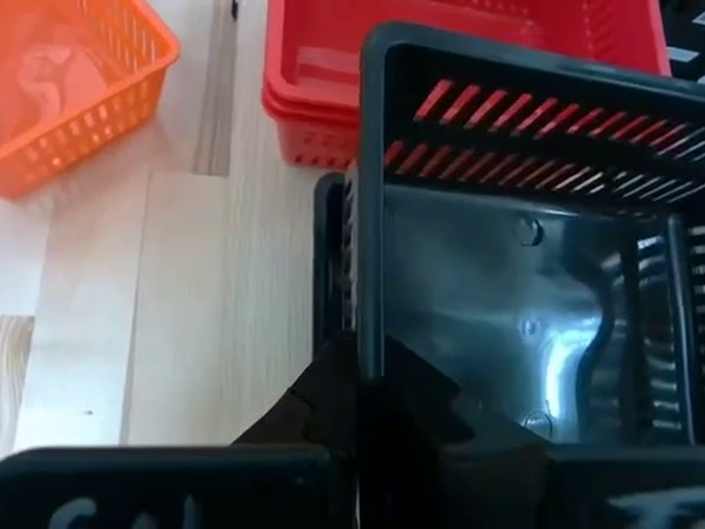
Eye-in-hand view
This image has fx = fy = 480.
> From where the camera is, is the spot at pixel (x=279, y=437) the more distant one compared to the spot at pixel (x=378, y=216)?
no
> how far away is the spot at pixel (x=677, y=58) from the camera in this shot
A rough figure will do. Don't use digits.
nineteen inches
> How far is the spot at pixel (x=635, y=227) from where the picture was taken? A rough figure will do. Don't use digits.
eight inches
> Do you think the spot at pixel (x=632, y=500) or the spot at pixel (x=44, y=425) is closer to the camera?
the spot at pixel (x=632, y=500)
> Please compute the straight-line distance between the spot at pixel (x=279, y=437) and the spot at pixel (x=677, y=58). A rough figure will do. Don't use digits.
twenty-two inches
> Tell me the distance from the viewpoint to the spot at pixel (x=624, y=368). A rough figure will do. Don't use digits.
seven inches
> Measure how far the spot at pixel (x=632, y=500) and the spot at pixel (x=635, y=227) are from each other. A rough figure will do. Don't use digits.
seven inches
